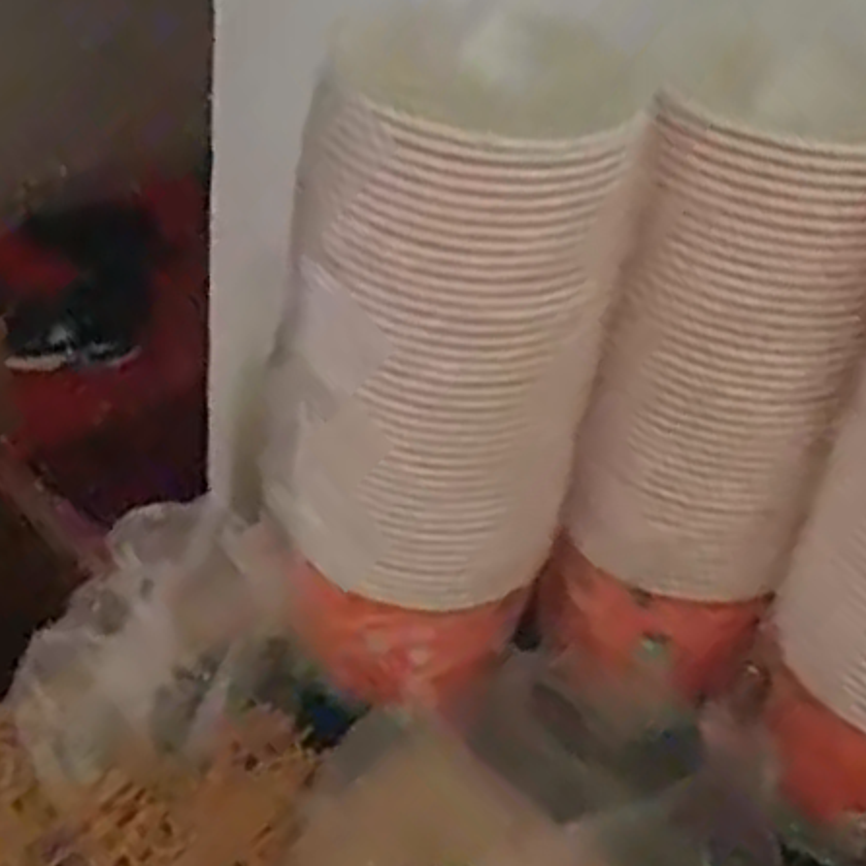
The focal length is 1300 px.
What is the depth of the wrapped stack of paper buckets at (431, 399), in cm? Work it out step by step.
Endpoints: (503, 9), (392, 703)
Real size: about 39.8 cm
Size in the image = sqrt((503 - 392)^2 + (703 - 9)^2) = 703 px
Depth = focal length * real size / size in the image = 1300 * 39.8 / 703 = 73.6 cm
